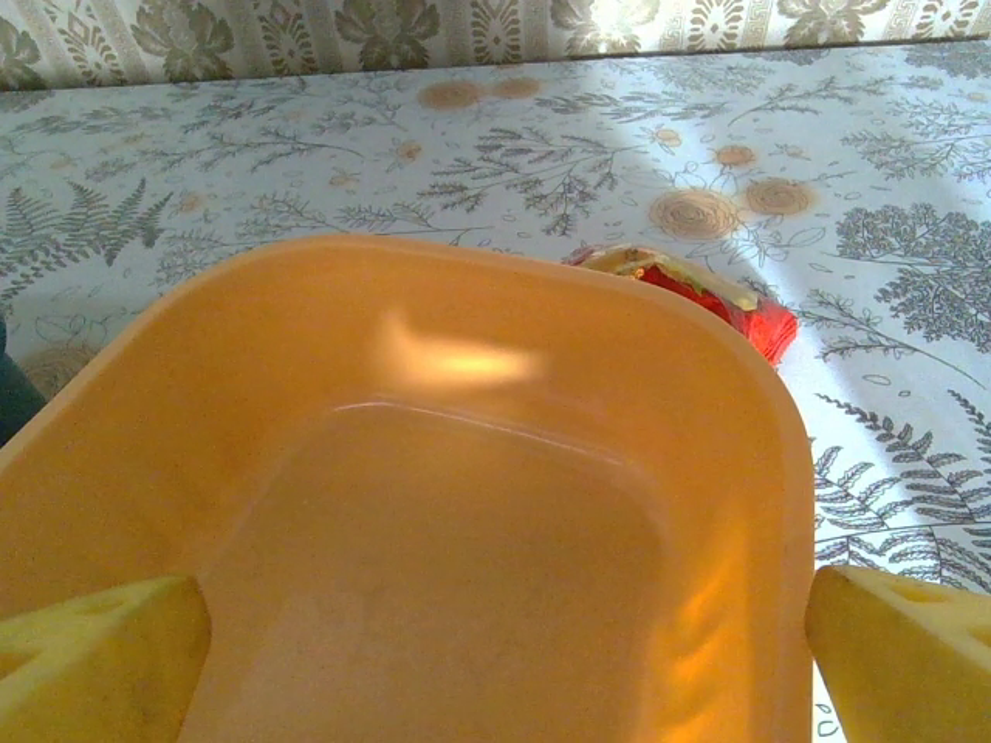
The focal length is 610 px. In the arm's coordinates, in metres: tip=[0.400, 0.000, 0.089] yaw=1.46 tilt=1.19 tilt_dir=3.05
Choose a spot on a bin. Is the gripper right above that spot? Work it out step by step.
Bin: at (465, 260)
Spot straight below the gripper: (527, 716)
Gap right in the picture: about -0.008 m
Gap up in the picture: about 0.094 m
Picture right, in the arm's axes = (cos(yaw), sin(yaw)) = (cos(1.46), sin(1.46)) = (0.111, 0.994)
Picture up, in the arm's axes = (-sin(yaw), cos(yaw)) = (-0.994, 0.111)
Move = gap right * picture right + gap up * picture up = -0.008 * (0.111, 0.994) + 0.094 * (-0.994, 0.111) = (-0.094, 0.002) m
New position = tip + move = (0.400, 0.000) + (-0.094, 0.002) = (0.306, 0.002) m
Distance to move = sqrt((-0.094)^2 + 0.002^2) = 0.094 m
Lined up (within 0.02 m)? 0.094 >= 0.02, so no
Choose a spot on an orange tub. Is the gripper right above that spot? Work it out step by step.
Orange tub: at (465, 511)
Spot straight below the gripper: (527, 716)
Gap right in the picture: about -0.015 m
Gap up in the picture: about 0.056 m
Picture right, in the arm's axes = (cos(yaw), sin(yaw)) = (cos(1.46), sin(1.46)) = (0.111, 0.994)
Picture up, in the arm's axes = (-sin(yaw), cos(yaw)) = (-0.994, 0.111)
Move = gap right * picture right + gap up * picture up = -0.015 * (0.111, 0.994) + 0.056 * (-0.994, 0.111) = (-0.057, -0.009) m
New position = tip + move = (0.400, 0.000) + (-0.057, -0.009) = (0.343, -0.009) m
Distance to move = sqrt((-0.057)^2 + (-0.009)^2) = 0.058 m
Lined up (within 0.02 m)? 0.058 >= 0.02, so no
